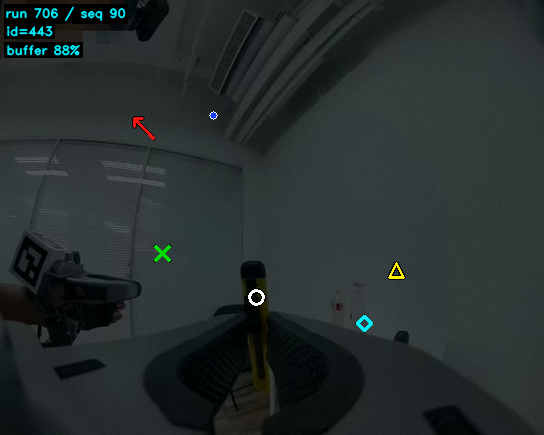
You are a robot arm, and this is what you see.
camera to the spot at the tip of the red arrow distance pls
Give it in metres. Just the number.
1.48
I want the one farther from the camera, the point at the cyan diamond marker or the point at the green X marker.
point at the green X marker
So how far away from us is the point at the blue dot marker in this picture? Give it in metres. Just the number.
2.07
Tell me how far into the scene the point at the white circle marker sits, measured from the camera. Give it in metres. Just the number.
0.10
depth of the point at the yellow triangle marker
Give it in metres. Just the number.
0.77
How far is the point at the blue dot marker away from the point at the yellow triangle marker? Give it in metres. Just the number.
2.62
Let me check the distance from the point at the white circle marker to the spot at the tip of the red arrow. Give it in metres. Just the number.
2.48
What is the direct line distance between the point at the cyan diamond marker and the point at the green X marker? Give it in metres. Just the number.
1.73
